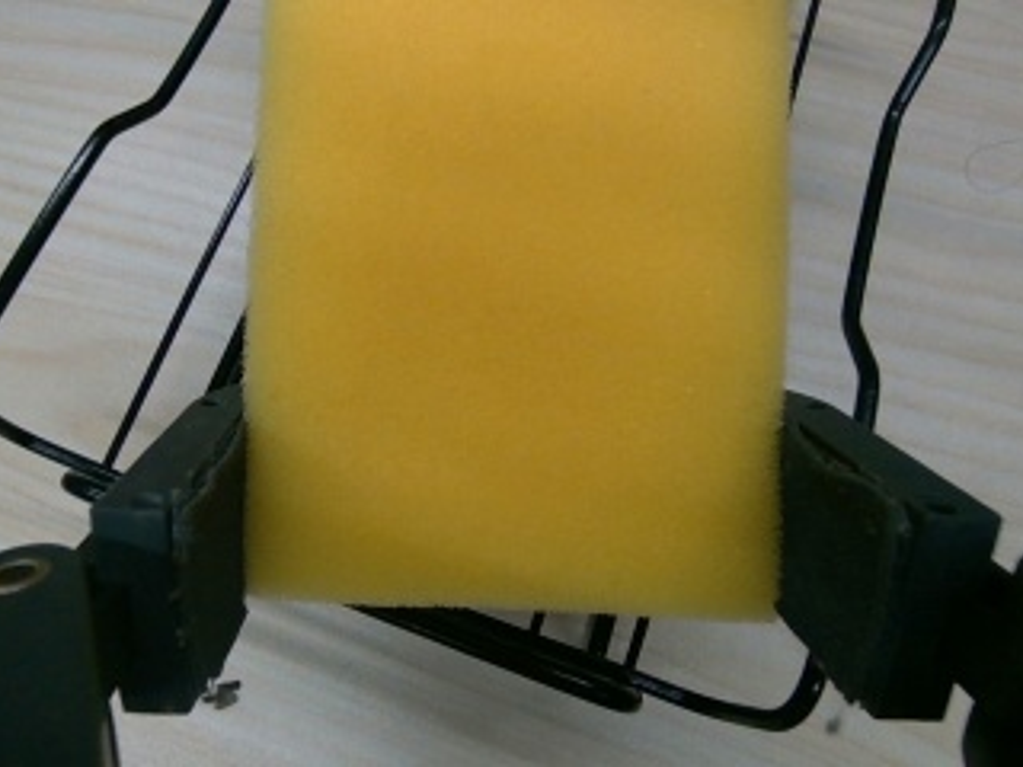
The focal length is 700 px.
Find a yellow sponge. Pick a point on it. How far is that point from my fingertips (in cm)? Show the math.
Where the fingertips would meet: pixel (495, 423), depth ~ 11.2 cm
Yellow sponge: pixel (522, 209), depth ~ 8.2 cm
Forward = object depth - fingertip depth = 8.2 - 11.2 = -3.0 cm
Right of the fingertips ~ 0.1 cm
Down from the fingertips ~ -2.7 cm
Straight-line distance = sqrt(forward**2 + right**2 + down**2) = sqrt((-3.0)**2 + 0.1**2 + (-2.7)**2) = 4.0 cm
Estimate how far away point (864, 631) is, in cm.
7.1
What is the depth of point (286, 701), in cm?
15.4
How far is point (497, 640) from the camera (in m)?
0.115
